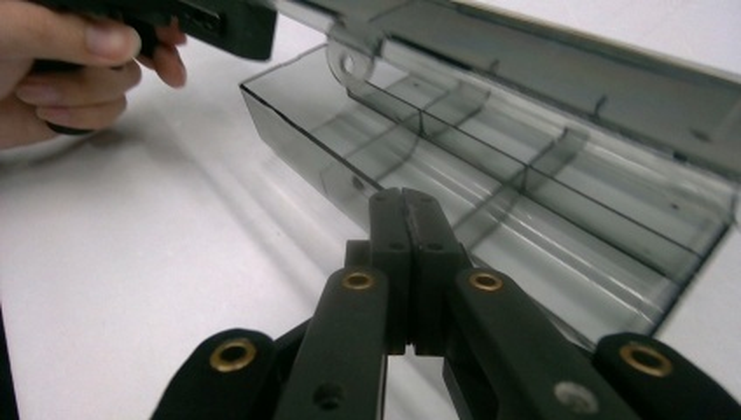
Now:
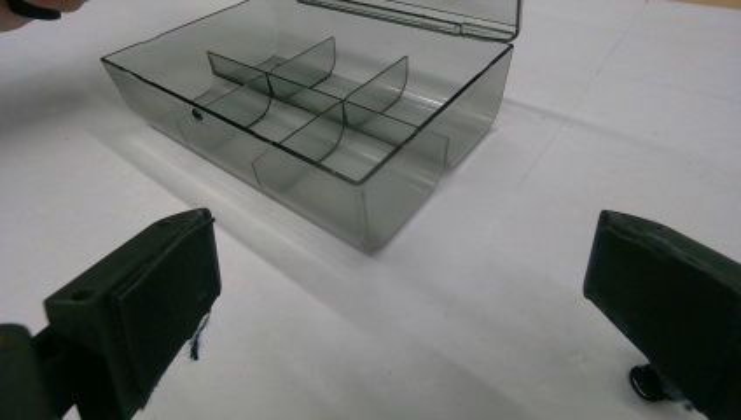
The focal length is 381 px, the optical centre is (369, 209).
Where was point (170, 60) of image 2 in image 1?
[307, 82]
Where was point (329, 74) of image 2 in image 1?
[483, 104]
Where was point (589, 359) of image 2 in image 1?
out of view
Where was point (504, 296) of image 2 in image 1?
out of view
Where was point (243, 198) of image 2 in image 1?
hidden
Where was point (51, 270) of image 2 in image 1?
[180, 340]
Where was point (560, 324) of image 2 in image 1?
out of view
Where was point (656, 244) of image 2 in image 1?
on the gripper
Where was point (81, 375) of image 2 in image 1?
on the gripper
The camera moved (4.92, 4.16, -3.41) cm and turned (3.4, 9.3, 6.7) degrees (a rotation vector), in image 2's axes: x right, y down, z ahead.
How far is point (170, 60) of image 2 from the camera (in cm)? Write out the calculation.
In image 1: (307, 82)
Lens distortion: small
With the camera's turn undone = (307, 82) rotated by (-3.4, -9.3, -6.7) degrees = (229, 114)
Parallax in x = 229 - 170 = 59 px
Pixels from centre = 229 - 369 = -140 px
Depth = (focal length × move right - pixels from centre × move ahead) / parallax = (381 × 4.92 - (-140) × (-3.41)) / 59 = (1874.52 - 477.4) / 59 = 1397.12 / 59 = 23.7 cm
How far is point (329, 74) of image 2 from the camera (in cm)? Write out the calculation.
In image 1: (483, 104)
Lens distortion: small
With the camera's turn undone = (483, 104) rotated by (-3.4, -9.3, -6.7) degrees = (406, 122)
Parallax in x = 406 - 329 = 77 px
Pixels from centre = 406 - 369 = 37 px
Depth = (focal length × move right - pixels from centre × move ahead) / parallax = (381 × 4.92 - 37 × (-3.41)) / 77 = (1874.52 - (-126.17)) / 77 = 2000.69 / 77 = 26.0 cm
